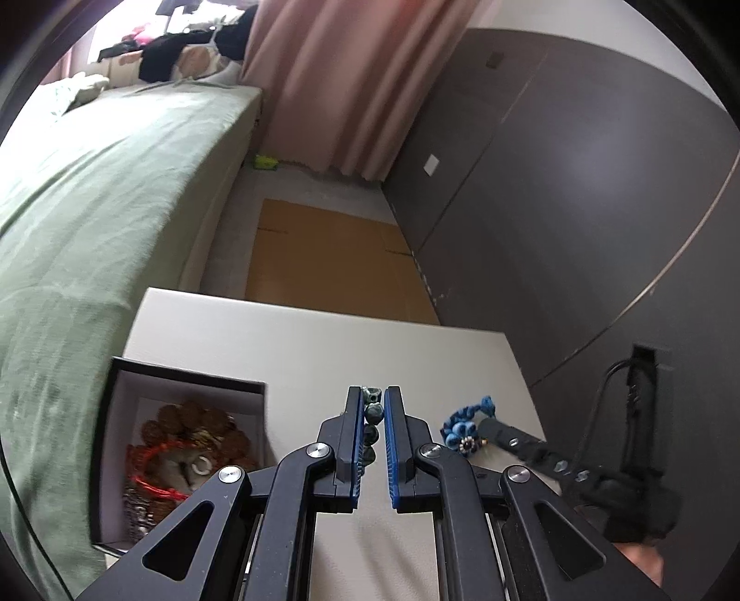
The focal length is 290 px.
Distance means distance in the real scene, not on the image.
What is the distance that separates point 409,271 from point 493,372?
86.5 cm

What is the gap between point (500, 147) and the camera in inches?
29.39

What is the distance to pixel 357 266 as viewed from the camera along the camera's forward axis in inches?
40.63

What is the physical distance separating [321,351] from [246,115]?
940 mm

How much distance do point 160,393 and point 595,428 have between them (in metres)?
0.722

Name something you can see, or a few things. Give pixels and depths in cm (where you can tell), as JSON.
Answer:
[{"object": "open black box", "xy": [185, 444], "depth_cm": 13.6}, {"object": "grey bead bracelet", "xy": [373, 416]}]

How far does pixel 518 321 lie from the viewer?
0.700m

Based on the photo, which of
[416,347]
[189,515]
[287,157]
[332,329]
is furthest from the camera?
[287,157]

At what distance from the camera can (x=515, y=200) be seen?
712mm

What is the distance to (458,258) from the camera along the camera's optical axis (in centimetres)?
94.5

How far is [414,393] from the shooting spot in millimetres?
257

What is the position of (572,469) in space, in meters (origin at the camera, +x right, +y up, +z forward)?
(0.116, -0.086, 0.119)

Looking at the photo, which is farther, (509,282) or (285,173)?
(285,173)

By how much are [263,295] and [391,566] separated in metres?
0.764

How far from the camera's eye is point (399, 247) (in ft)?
4.014

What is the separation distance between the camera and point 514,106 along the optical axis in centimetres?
66.8

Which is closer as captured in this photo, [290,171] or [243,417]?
[243,417]

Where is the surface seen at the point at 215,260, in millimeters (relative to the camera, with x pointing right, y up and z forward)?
(-493, 191, 790)
